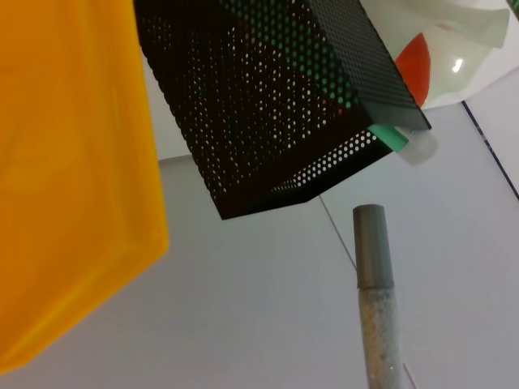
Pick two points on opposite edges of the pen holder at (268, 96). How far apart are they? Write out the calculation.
Physical size ≈ 9.5 cm
Edges: (177, 121), (374, 29)
Size in pixels = √((374 - 177)² + (121 - 29)²) = 217 px
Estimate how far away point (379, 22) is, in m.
0.278
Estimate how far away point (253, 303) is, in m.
0.437
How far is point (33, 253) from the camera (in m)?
0.173
